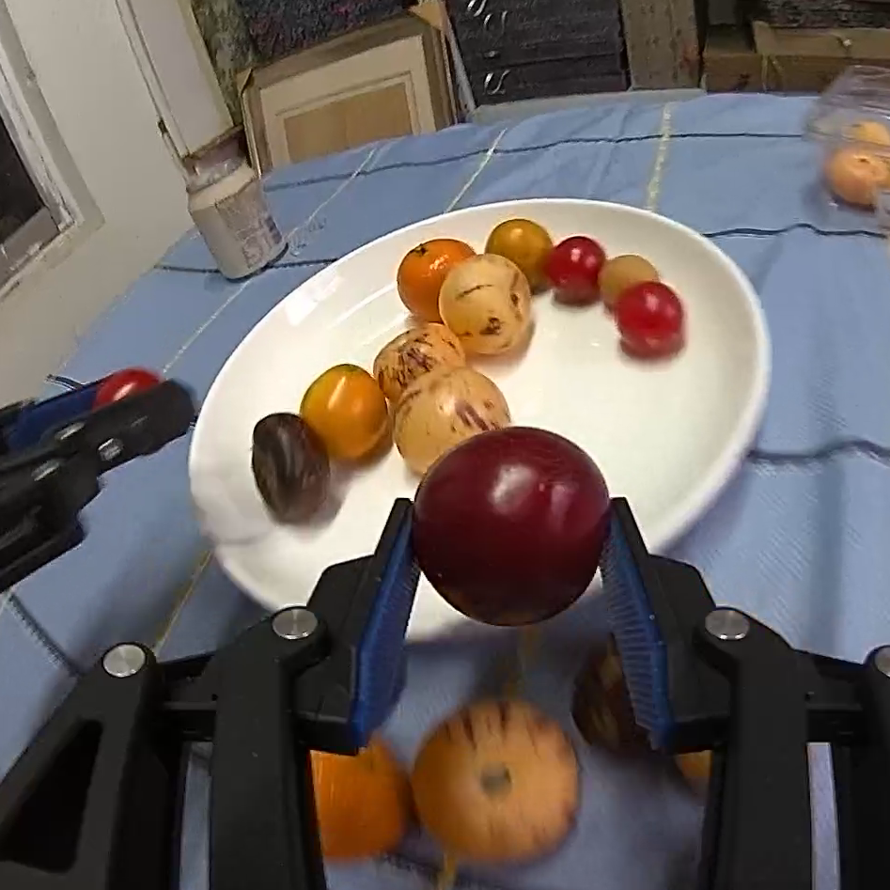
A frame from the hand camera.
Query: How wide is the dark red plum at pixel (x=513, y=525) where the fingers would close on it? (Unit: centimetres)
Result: Something like 3.7 centimetres.
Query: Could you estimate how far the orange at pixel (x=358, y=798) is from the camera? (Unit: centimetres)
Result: Approximately 11.7 centimetres.
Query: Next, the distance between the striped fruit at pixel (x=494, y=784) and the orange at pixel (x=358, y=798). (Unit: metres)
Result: 0.036 metres
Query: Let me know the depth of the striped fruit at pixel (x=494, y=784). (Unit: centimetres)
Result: Roughly 11.9 centimetres.
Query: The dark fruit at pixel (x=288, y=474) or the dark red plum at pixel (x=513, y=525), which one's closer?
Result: the dark red plum
